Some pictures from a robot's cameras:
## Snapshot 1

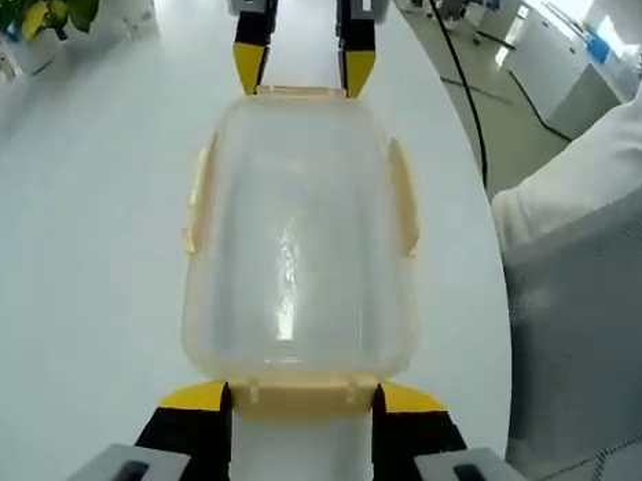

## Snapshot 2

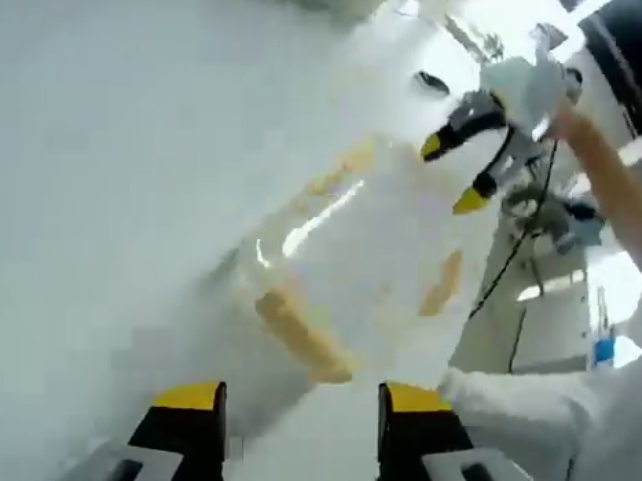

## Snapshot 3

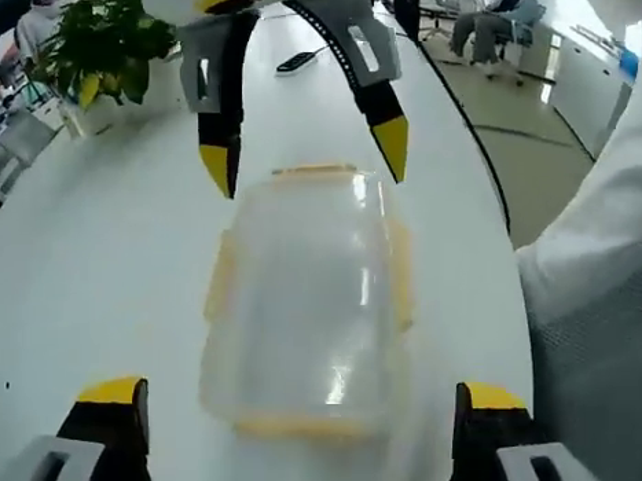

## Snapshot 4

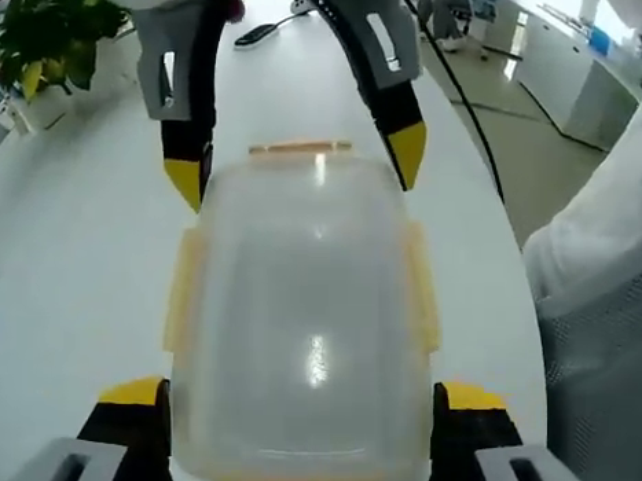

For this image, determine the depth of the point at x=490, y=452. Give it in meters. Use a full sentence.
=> Measured from the camera, the point at x=490, y=452 is 0.052 metres away.
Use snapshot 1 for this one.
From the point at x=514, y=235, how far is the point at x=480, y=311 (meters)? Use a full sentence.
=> The actual distance between the point at x=514, y=235 and the point at x=480, y=311 is close to 0.084 metres.
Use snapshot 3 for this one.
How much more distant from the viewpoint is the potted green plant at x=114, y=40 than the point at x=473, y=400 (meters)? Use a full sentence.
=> The extra depth of the potted green plant at x=114, y=40 over the point at x=473, y=400 is 0.234 metres.
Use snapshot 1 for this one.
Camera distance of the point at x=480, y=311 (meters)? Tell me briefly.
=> The point at x=480, y=311 sits 0.207 metres from the camera.
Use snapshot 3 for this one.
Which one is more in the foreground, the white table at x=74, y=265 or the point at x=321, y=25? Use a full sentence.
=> Checking the white table at x=74, y=265 against the point at x=321, y=25, the one with less depth is the point at x=321, y=25.
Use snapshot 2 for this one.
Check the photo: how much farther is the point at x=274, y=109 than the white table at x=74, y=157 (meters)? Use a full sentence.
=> The point at x=274, y=109 is farther from the camera than the white table at x=74, y=157 by 0.117 metres.
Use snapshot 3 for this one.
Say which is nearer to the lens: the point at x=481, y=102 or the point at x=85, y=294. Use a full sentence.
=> Of the point at x=481, y=102 and the point at x=85, y=294, the shallower in depth is the point at x=85, y=294.
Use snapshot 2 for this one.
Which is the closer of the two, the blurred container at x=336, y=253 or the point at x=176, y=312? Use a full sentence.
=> Of the blurred container at x=336, y=253 and the point at x=176, y=312, the one in front from the camera's view is the point at x=176, y=312.
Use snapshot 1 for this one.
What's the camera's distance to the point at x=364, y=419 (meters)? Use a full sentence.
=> The range from the camera to the point at x=364, y=419 is 0.167 metres.
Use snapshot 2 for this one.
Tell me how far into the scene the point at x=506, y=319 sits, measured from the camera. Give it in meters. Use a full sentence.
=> The distance from the camera to the point at x=506, y=319 is 1.907 metres.
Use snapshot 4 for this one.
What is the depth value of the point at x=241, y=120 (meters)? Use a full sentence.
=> Along the camera's viewing axis, the point at x=241, y=120 is 0.307 metres out.
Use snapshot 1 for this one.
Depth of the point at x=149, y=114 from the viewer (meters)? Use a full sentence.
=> The camera is separated from the point at x=149, y=114 by 0.259 metres.
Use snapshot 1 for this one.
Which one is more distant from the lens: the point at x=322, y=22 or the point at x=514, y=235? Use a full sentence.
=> Checking the point at x=322, y=22 against the point at x=514, y=235, the farther from the camera turns out to be the point at x=322, y=22.
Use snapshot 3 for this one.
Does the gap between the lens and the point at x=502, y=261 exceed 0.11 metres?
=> yes
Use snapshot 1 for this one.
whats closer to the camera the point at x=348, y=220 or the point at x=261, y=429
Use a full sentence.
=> Looking at the point at x=348, y=220 and the point at x=261, y=429, the camera sits closer to the point at x=261, y=429.
